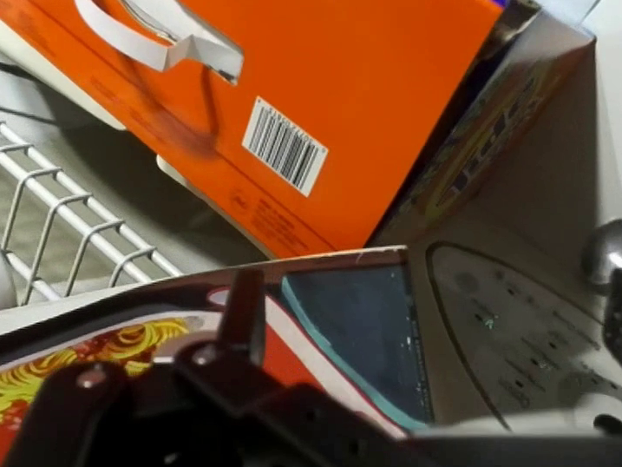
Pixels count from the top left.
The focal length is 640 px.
Question: Of the spot at (561, 92) and the book located at (287, 360), which has the smaller depth? Reply in plain English.
Answer: The book located at (287, 360), it seems.

Question: Is the camera more than 90 in away from the spot at (86, 122)?
Answer: no

Question: So how far away from us is the spot at (264, 398) in this picture? Reply in plain English.
Answer: Looks like 3.8 in.

Question: Say the depth of the spot at (580, 0). Reply in plain English.
Answer: Estimated at 18.2 in.

